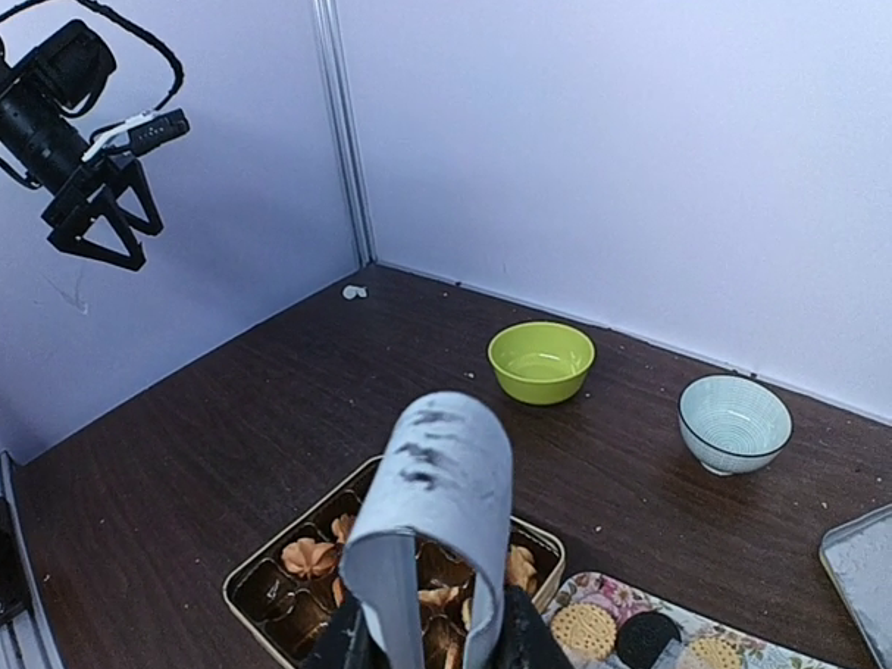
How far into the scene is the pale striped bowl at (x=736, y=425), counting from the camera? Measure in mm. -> 414 millimetres
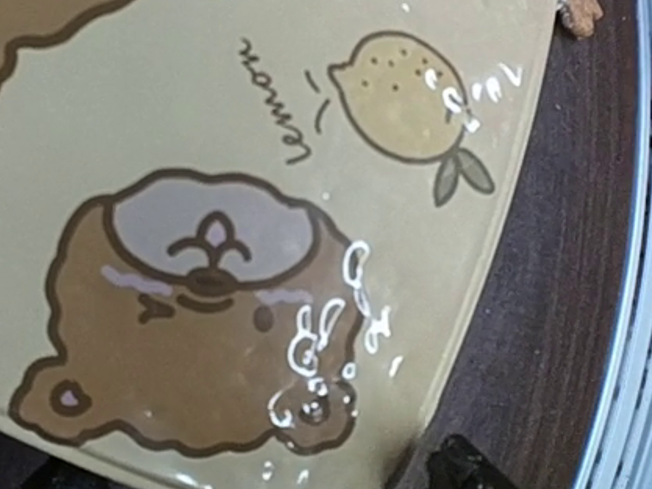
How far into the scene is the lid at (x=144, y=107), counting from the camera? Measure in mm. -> 87 millimetres
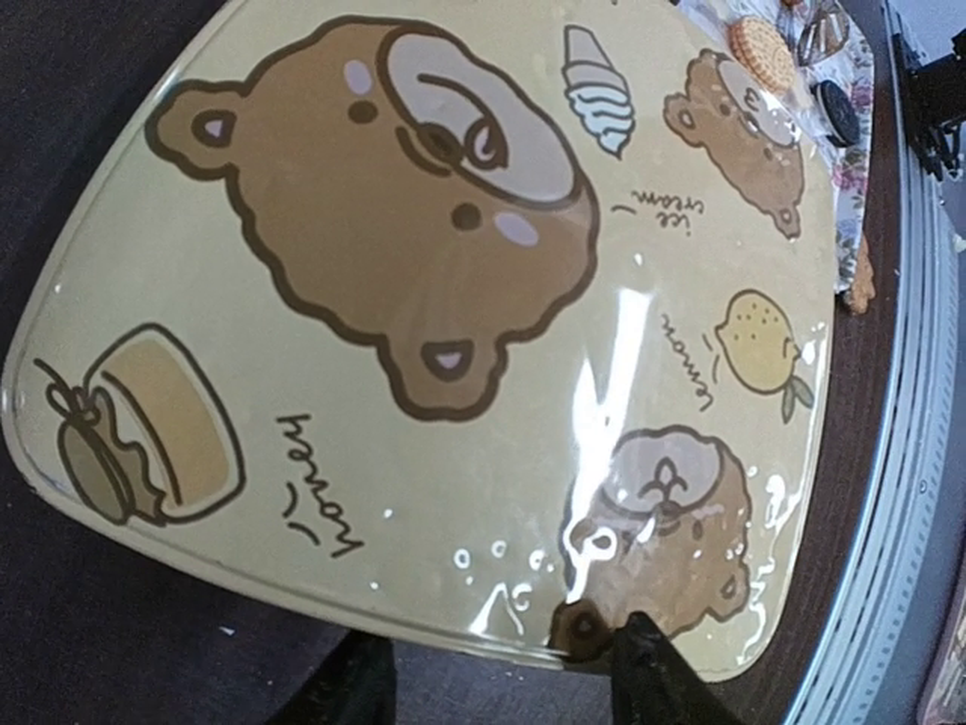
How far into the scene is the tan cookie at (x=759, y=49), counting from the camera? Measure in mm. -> 208 millimetres
